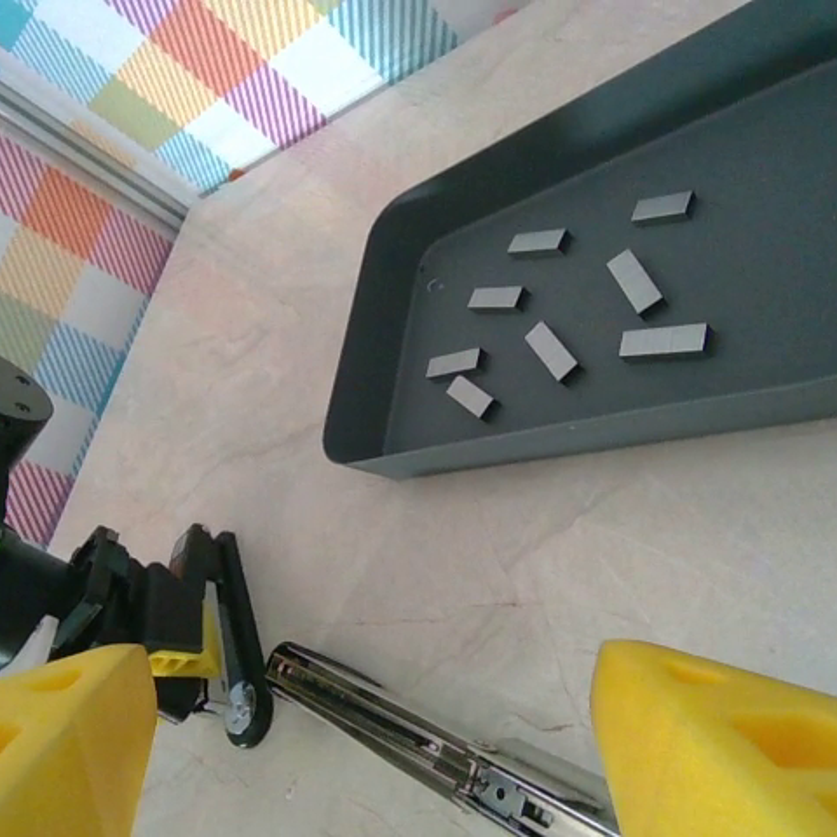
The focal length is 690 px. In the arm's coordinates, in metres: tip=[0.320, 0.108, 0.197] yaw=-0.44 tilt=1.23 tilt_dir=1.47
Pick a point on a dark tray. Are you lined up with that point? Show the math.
Dark tray: at (761, 114)
Going straight down, the gripper lands at: (798, 808)
Error right in the image ≈ 0.083 m (measured parallel to the ground, though from here the point appears left of the landing spot)
Error up in the image ≈ 0.268 m
Image right, in the arm's axes = (cos(yaw), sin(yaw)) = (cos(-0.44), sin(-0.44)) = (0.905, -0.426)
Image up, in the arm's axes = (-sin(yaw), cos(yaw)) = (0.426, 0.905)
Move = error right × image right + error up × image up = 0.083 × (0.905, -0.426) + 0.268 × (0.426, 0.905) = (0.189, 0.207) m
Target = tip + move = (0.320, 0.108) + (0.189, 0.207) = (0.509, 0.315) m
Distance to move = √(0.189² + 0.207²) = 0.280 m
Lined up (within 0.02 m)? 0.280 ≥ 0.02, so no
